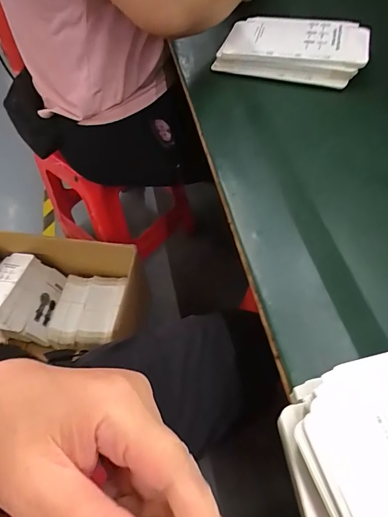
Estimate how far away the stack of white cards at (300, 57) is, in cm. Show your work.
Endpoints: (225, 39), (369, 60)
Physical size ≈ 21.3 cm
Apparent size = sqrt((369 - 225)^2 + (60 - 39)^2) = 146 px
Focal length ≈ 370 px
Depth = focal length * physical size / apparent size = 370 * 21.3 / 146 = 54.0 cm
